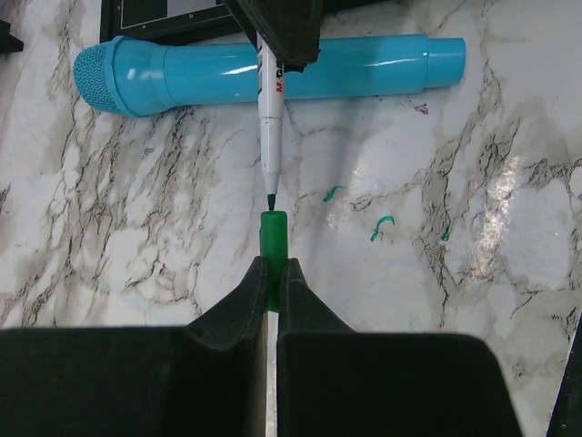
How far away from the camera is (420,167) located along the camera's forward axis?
0.685 ft

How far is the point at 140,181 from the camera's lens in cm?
24.6

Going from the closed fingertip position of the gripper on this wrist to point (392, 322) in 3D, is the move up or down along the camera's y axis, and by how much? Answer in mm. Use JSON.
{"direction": "down", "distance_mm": 36}

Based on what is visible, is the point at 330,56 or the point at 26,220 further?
the point at 26,220

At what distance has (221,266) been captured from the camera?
8.74 inches

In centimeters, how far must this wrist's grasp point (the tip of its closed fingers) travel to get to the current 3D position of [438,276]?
9.9

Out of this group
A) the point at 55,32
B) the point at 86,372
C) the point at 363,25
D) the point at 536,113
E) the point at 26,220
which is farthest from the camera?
the point at 55,32

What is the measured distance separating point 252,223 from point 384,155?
0.091 m

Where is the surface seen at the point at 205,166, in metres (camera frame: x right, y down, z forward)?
(-0.058, -0.038, 0.237)

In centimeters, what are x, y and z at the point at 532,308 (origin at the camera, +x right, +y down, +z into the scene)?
(12.5, 4.4, 18.4)

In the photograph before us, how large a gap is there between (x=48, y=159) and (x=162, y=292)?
0.142 meters

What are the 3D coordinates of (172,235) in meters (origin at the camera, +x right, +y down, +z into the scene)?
(-0.079, 0.008, 0.233)

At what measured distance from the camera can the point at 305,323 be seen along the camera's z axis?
0.081m

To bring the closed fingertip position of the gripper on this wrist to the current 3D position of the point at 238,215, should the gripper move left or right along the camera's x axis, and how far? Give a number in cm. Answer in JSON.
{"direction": "left", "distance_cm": 2.8}

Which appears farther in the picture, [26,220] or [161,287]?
[26,220]

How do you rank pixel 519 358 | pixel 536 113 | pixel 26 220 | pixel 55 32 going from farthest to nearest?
pixel 55 32, pixel 26 220, pixel 536 113, pixel 519 358

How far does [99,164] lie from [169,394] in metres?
0.263

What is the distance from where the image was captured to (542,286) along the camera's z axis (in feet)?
0.606

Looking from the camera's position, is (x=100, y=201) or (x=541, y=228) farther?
(x=100, y=201)

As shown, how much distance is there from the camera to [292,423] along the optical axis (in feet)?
0.096

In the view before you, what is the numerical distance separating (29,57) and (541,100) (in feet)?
1.232

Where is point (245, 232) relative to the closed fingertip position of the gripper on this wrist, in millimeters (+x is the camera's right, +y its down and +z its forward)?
(-24, -13, 74)

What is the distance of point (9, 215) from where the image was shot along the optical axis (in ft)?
0.863

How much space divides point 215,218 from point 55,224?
0.407 ft

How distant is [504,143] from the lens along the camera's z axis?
0.663 feet

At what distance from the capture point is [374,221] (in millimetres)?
208

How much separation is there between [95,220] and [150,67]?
0.363ft
